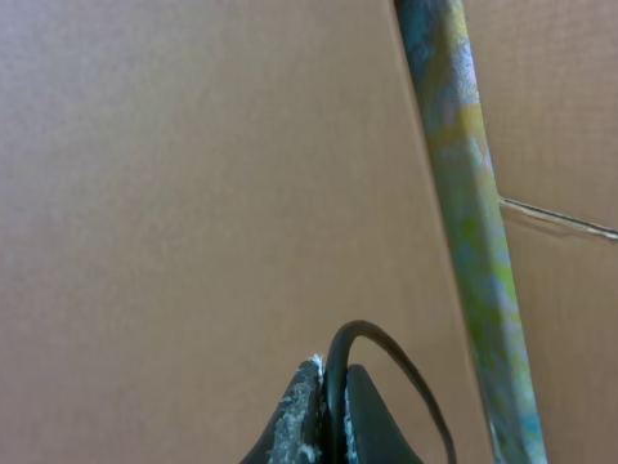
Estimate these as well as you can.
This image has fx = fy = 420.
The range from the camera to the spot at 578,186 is twelve inches.
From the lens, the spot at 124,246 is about thirteen inches away.
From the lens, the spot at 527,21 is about eleven inches away.
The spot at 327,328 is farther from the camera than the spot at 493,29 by four inches.
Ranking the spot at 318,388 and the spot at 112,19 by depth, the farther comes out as the spot at 112,19.
